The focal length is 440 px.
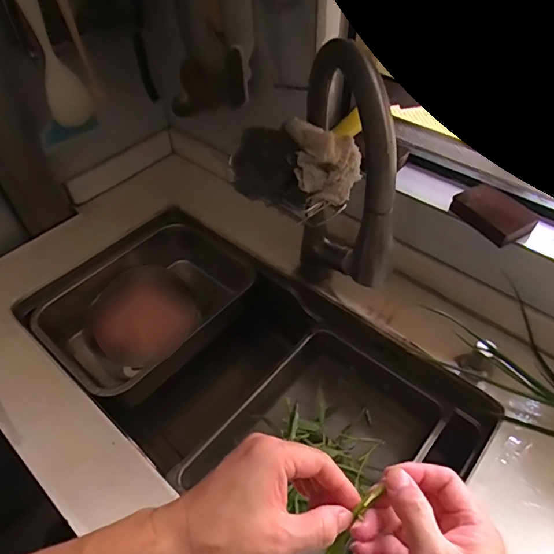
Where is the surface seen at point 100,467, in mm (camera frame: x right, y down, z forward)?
(-225, 243, 563)

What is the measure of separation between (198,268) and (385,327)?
0.457 metres

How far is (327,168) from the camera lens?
0.498 metres

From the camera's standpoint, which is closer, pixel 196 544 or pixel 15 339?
pixel 196 544

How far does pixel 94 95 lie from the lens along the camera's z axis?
755mm

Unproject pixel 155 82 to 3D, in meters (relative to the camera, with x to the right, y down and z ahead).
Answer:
(-0.234, -0.374, 0.849)

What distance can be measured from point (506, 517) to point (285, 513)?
0.355 metres

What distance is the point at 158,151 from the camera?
986 mm

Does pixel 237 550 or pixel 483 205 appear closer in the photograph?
pixel 237 550

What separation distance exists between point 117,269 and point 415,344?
57.0 cm

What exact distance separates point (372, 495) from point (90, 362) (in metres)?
0.695

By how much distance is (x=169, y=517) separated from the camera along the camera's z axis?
11.36 inches

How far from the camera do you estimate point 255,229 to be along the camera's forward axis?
0.974 meters

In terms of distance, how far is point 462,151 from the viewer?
73.7 cm

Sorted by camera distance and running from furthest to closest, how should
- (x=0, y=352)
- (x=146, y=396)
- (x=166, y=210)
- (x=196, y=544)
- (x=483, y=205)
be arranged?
(x=166, y=210) → (x=146, y=396) → (x=0, y=352) → (x=483, y=205) → (x=196, y=544)

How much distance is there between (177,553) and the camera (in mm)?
271

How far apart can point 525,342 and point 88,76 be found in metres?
0.807

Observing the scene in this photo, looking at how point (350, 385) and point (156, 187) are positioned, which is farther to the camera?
point (156, 187)

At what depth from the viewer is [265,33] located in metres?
0.671

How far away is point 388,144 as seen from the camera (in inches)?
15.36

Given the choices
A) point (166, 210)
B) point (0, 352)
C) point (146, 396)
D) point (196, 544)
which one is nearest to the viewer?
point (196, 544)

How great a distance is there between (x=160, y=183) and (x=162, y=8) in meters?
0.318

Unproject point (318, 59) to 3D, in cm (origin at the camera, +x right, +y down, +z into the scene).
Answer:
(4.7, -24.2, 48.9)
